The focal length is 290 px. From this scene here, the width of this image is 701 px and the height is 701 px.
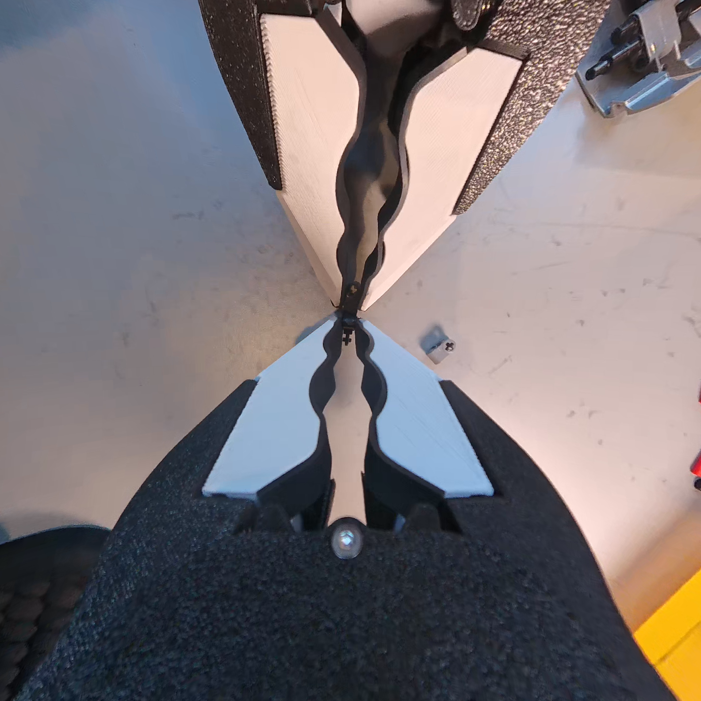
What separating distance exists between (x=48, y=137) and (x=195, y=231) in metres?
0.075

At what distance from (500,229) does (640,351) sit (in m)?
0.111

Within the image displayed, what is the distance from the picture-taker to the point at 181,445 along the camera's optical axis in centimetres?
7.3

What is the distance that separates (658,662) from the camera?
17.6cm

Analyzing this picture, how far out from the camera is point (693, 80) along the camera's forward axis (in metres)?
0.122

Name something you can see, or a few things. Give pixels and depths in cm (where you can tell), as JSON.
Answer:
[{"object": "connector", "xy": [352, 290]}, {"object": "metal clamp", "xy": [645, 57], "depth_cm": 13.4}]

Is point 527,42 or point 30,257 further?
point 30,257

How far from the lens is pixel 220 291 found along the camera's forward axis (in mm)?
154

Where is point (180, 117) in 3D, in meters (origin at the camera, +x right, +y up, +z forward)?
(-0.081, 0.111, 0.139)

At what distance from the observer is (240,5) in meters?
0.068

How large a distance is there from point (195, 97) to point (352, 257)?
0.340 ft

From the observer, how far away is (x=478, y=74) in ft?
0.247

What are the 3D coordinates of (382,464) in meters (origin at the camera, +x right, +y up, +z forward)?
(0.008, -0.027, 0.070)

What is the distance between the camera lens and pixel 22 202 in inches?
5.58

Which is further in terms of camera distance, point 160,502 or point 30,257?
point 30,257

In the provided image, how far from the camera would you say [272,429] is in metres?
0.077

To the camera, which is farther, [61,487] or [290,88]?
[61,487]

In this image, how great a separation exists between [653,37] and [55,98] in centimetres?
27.2
